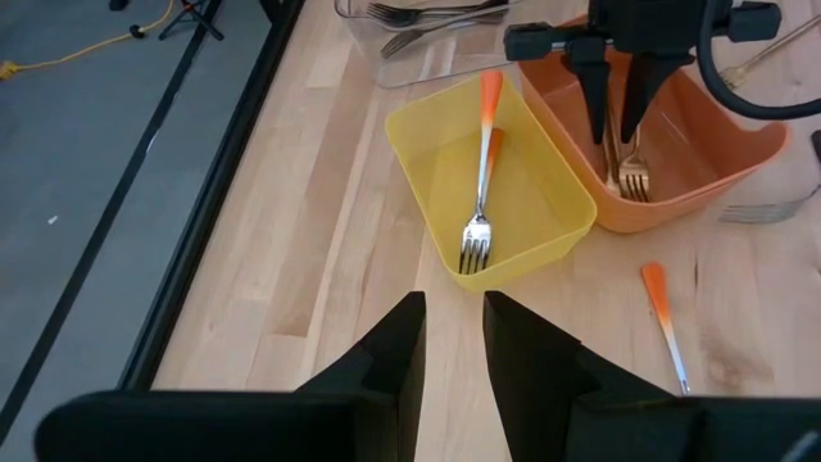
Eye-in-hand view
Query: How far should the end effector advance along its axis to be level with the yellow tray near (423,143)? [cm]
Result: ~35.1 cm
